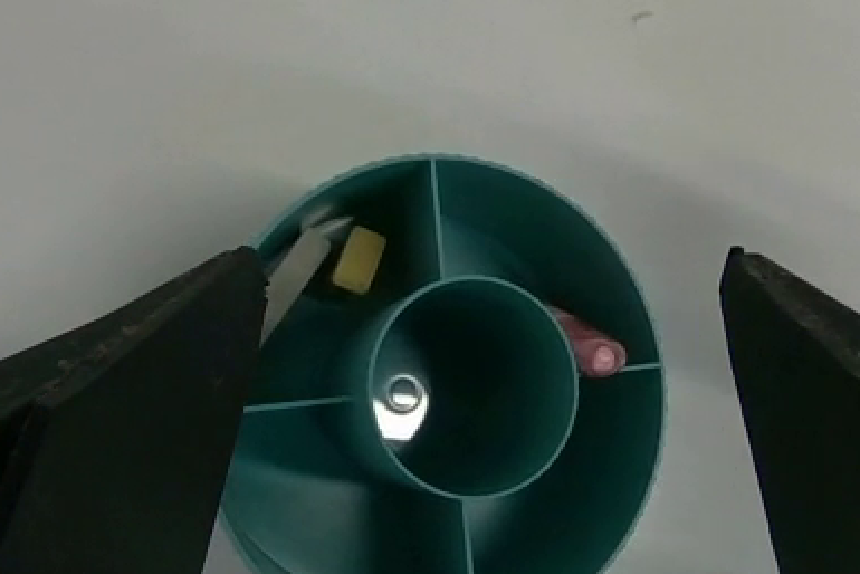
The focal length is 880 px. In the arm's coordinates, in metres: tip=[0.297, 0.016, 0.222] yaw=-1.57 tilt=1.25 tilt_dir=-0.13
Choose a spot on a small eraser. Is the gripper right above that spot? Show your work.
Small eraser: pixel (365, 249)
Spot straight below the gripper: (355, 357)
Error right in the picture ~ 0.010 m
Error up in the picture ~ 0.044 m
Picture right, in the arm's axes = (cos(yaw), sin(yaw)) = (cos(-1.57), sin(-1.57)) = (0.001, -1.000)
Picture up, in the arm's axes = (-sin(yaw), cos(yaw)) = (1.000, 0.001)
Move = error right * picture right + error up * picture up = 0.010 * (0.001, -1.000) + 0.044 * (1.000, 0.001) = (0.044, -0.010) m
New position = tip + move = (0.297, 0.016) + (0.044, -0.010) = (0.341, 0.006) m
Distance to move = sqrt(0.044**2 + (-0.010)**2) = 0.045 m
Lined up (within 0.02 m)? 0.045 >= 0.02, so no
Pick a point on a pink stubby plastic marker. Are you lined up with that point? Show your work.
Pink stubby plastic marker: pixel (602, 356)
Spot straight below the gripper: (355, 357)
Error right in the picture ~ 0.079 m
Error up in the picture ~ 0.004 m
Picture right, in the arm's axes = (cos(yaw), sin(yaw)) = (cos(-1.57), sin(-1.57)) = (0.001, -1.000)
Picture up, in the arm's axes = (-sin(yaw), cos(yaw)) = (1.000, 0.001)
Move = error right * picture right + error up * picture up = 0.079 * (0.001, -1.000) + 0.004 * (1.000, 0.001) = (0.004, -0.079) m
New position = tip + move = (0.297, 0.016) + (0.004, -0.079) = (0.301, -0.063) m
Distance to move = sqrt(0.004**2 + (-0.079)**2) = 0.079 m
Lined up (within 0.02 m)? 0.079 >= 0.02, so no
